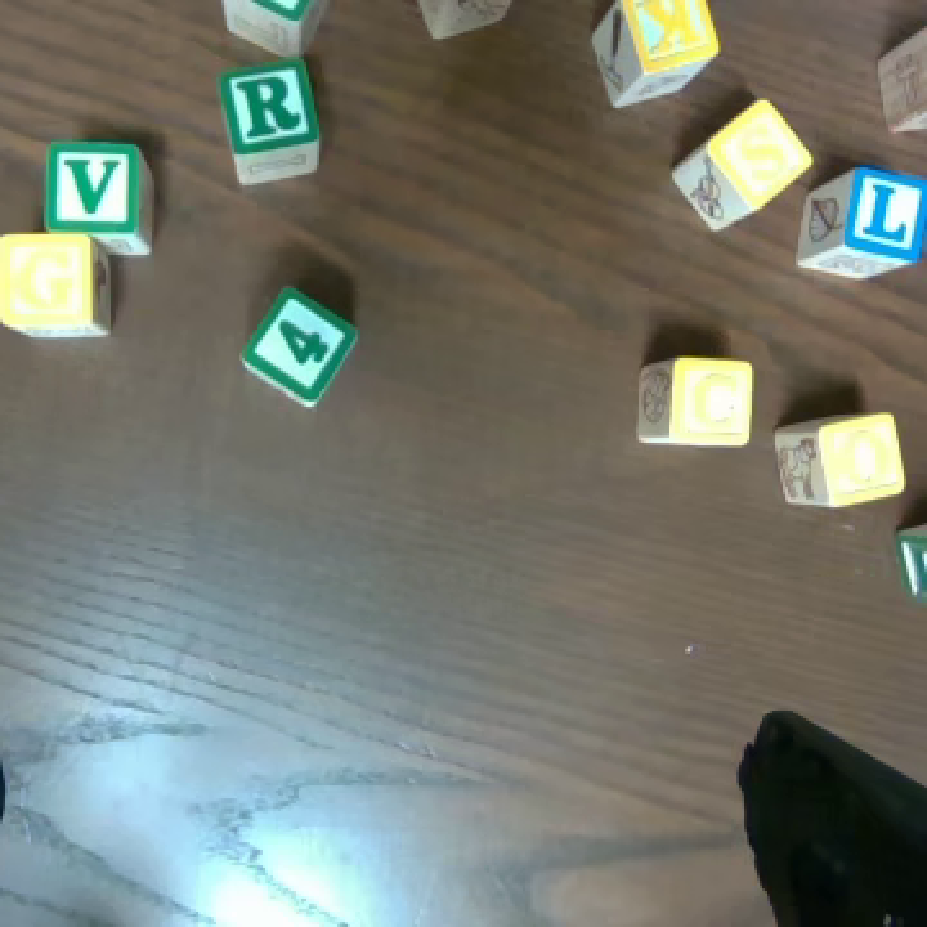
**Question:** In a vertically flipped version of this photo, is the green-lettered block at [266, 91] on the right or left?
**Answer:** Left

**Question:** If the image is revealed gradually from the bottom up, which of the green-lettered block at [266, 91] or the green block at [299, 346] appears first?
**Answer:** The green block

